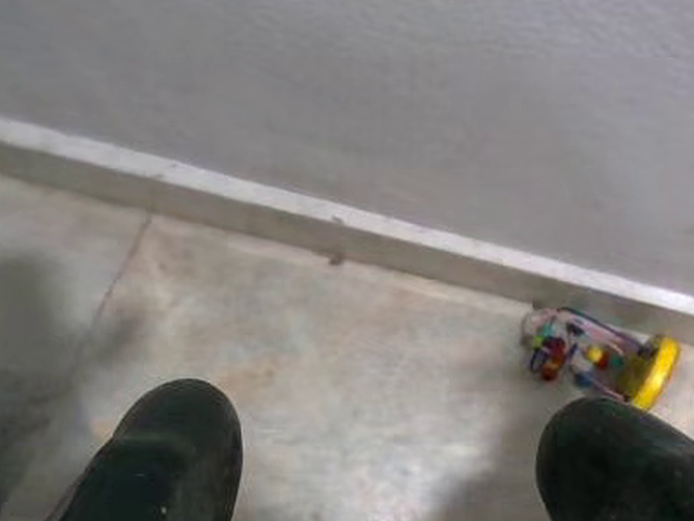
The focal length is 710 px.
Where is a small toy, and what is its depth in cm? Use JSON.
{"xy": [609, 363], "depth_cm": 66.9}
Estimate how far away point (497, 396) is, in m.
0.67
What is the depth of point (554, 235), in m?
0.55
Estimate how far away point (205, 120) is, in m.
0.49
